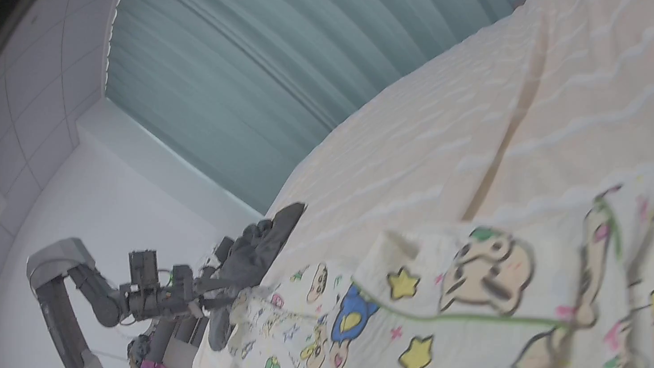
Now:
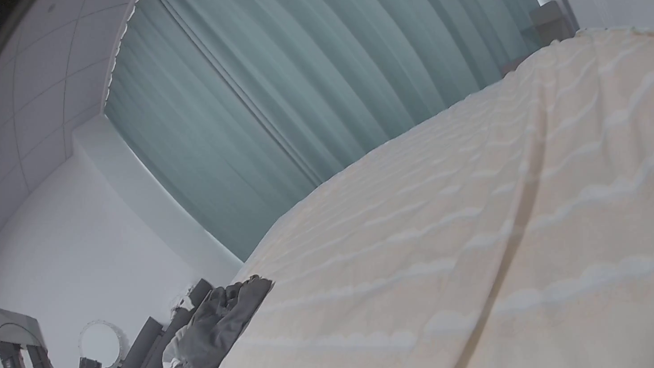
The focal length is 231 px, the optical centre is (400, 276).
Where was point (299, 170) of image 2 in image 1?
[315, 118]
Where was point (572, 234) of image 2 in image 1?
[562, 105]
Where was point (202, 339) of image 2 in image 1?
[242, 262]
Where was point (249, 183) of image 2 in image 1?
[265, 136]
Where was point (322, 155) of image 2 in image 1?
[336, 100]
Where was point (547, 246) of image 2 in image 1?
[544, 114]
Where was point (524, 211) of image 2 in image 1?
[526, 97]
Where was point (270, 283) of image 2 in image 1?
[303, 206]
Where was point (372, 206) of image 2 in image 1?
[396, 125]
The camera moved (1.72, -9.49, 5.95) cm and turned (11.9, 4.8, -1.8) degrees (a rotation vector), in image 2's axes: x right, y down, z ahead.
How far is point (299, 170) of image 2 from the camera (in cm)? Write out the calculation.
Same point in image 1: (315, 118)
Lens distortion: too large to triangulate
Depth ≈ 153.2 cm
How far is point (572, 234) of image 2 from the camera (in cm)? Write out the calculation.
Same point in image 1: (562, 105)
Lens distortion: too large to triangulate
Depth ≈ 15.5 cm
